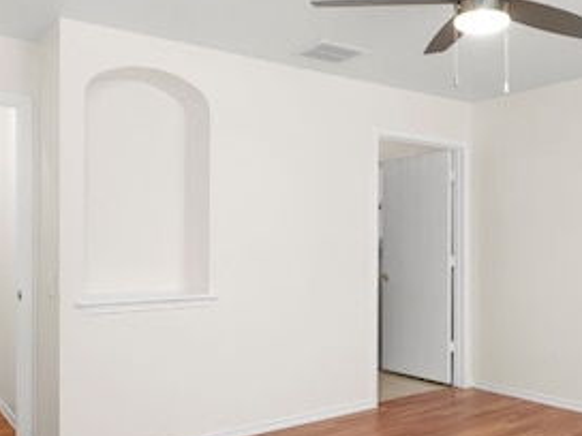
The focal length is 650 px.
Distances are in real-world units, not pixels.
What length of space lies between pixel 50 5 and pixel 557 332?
396cm

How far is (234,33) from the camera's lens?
405cm

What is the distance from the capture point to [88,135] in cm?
435

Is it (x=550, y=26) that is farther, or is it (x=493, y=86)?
(x=493, y=86)

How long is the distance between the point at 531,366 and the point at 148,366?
2.90 meters

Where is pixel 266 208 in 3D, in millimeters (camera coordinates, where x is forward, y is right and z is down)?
(4587, -139, -62)

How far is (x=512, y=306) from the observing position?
5.16 m

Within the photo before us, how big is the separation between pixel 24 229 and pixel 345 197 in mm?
2079

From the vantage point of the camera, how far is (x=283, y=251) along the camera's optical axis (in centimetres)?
465

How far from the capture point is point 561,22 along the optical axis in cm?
261

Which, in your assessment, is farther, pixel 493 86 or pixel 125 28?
pixel 493 86

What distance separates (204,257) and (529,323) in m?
2.60

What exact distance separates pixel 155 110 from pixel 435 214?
2520mm

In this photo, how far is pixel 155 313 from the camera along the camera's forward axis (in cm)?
417

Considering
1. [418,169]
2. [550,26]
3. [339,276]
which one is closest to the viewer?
[550,26]

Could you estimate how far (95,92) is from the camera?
4.38 m

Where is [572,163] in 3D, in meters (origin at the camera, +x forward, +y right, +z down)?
(4.70, 2.15, -0.42)

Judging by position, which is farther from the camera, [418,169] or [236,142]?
[418,169]

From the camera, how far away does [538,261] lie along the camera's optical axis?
4.95m

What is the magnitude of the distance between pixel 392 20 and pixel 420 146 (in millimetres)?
2432

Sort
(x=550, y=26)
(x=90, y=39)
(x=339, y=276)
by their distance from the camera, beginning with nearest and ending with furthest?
(x=550, y=26) → (x=90, y=39) → (x=339, y=276)

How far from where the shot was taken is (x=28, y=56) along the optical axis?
4.40 metres

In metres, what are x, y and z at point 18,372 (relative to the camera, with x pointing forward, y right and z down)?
(4.37, -1.61, 0.95)
